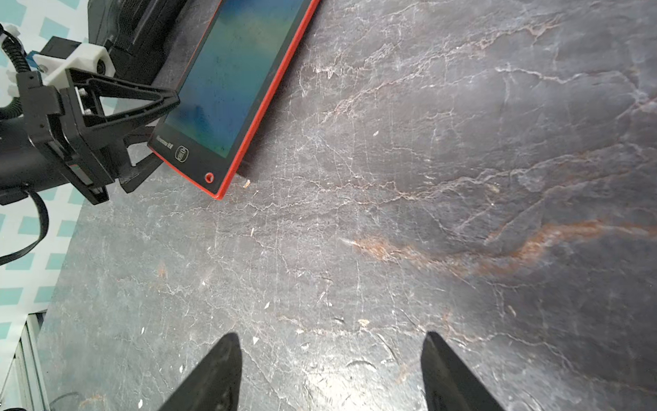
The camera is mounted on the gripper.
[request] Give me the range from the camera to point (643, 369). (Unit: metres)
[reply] Estimated at 0.103 metres.
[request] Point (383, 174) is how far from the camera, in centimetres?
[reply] It's roughly 17.4 centimetres from the lens.
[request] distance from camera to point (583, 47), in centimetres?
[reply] The camera is 12.5 centimetres from point (583, 47).
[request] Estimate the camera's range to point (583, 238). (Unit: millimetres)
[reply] 117 millimetres from the camera.
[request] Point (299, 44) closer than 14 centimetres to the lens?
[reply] No
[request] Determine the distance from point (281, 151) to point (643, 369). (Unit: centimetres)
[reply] roughly 21.5 centimetres
